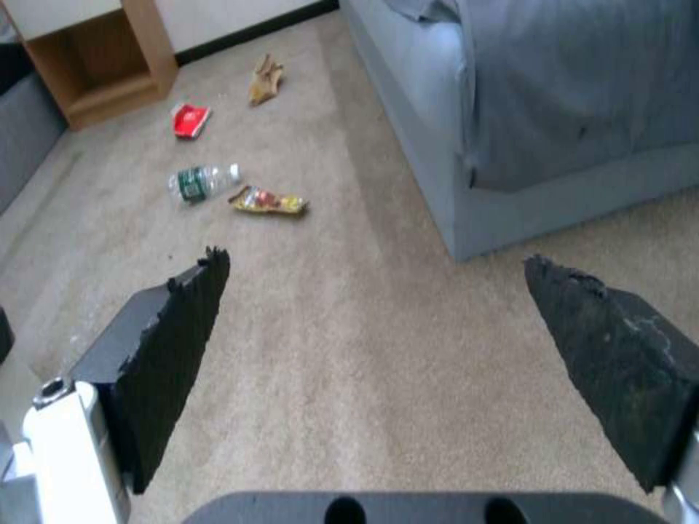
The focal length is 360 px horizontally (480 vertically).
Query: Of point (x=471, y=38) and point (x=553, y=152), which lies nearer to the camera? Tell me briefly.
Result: Looks like point (x=471, y=38).
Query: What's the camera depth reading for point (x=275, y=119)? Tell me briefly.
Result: Close to 1114 mm.
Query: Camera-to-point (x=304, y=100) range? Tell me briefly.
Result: 1156 mm.
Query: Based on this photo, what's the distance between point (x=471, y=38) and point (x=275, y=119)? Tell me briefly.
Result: Roughly 831 mm in a straight line.
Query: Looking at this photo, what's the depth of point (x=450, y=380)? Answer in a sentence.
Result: The camera is 488 mm from point (x=450, y=380).
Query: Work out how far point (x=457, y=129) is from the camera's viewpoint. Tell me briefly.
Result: Roughly 431 mm from the viewpoint.
